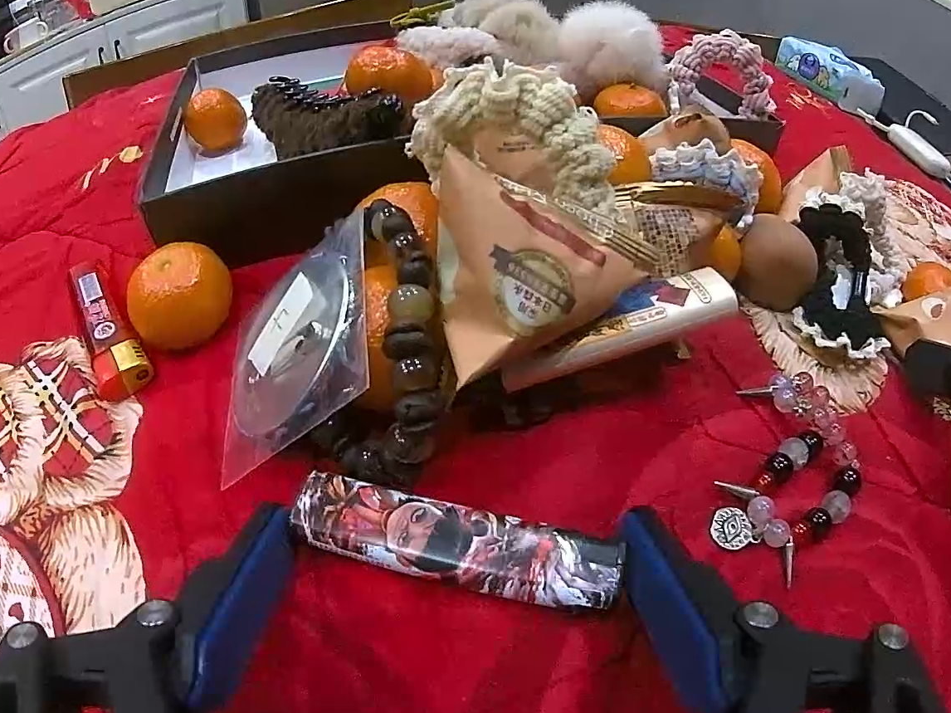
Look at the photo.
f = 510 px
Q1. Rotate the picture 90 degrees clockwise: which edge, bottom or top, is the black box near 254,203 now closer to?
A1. top

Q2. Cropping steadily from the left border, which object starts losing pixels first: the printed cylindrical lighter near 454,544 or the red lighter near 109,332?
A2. the red lighter

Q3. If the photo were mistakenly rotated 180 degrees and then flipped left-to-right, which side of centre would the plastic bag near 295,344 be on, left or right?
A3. left

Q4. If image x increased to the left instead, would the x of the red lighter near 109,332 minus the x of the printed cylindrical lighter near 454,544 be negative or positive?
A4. positive

